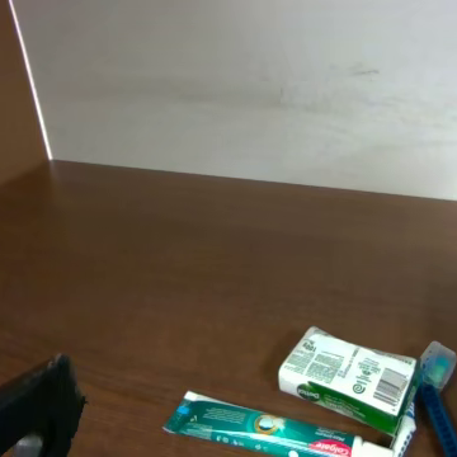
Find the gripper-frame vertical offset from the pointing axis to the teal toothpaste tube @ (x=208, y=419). down 15.8 centimeters
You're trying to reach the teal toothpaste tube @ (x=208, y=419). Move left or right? left
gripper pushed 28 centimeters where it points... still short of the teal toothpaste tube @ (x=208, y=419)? no
